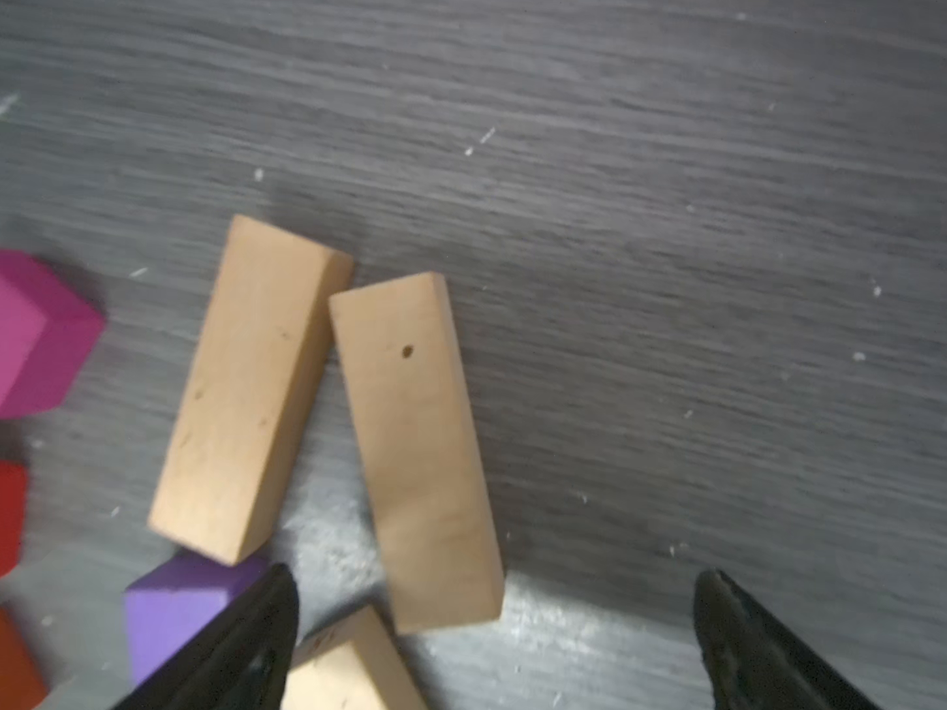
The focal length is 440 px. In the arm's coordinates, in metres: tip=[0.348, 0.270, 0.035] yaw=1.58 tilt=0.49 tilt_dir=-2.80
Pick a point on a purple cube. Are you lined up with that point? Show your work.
Purple cube: at (6, 334)
Where the gripper would land: (497, 575)
Offset right in the image ≈ -0.122 m
Offset up in the image ≈ 0.052 m
Image right, in the arm's axes = (cos(yaw), sin(yaw)) = (cos(1.58), sin(1.58)) = (-0.009, 1.000)
Image up, in the arm's axes = (-sin(yaw), cos(yaw)) = (-1.000, -0.009)
Move = offset right × image right + offset up × image up = -0.122 × (-0.009, 1.000) + 0.052 × (-1.000, -0.009) = (-0.051, -0.122) m
Goal = tip + move = (0.348, 0.270) + (-0.051, -0.122) = (0.297, 0.148) m
Length of the move = √((-0.051)² + (-0.122)²) = 0.132 m
Lined up (within 0.02 m)? 0.132 ≥ 0.02, so no
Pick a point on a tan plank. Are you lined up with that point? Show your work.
Tan plank: at (263, 348)
Where the gripper would land: (497, 575)
Offset right in the image ≈ -0.055 m
Offset up in the image ≈ 0.049 m
Image right, in the arm's axes = (cos(yaw), sin(yaw)) = (cos(1.58), sin(1.58)) = (-0.009, 1.000)
Image up, in the arm's axes = (-sin(yaw), cos(yaw)) = (-1.000, -0.009)
Move = offset right × image right + offset up × image up = -0.055 × (-0.009, 1.000) + 0.049 × (-1.000, -0.009) = (-0.049, -0.055) m
Goal = tip + move = (0.348, 0.270) + (-0.049, -0.055) = (0.299, 0.215) m
Length of the move = √((-0.049)² + (-0.055)²) = 0.074 m
Lined up (within 0.02 m)? 0.074 ≥ 0.02, so no
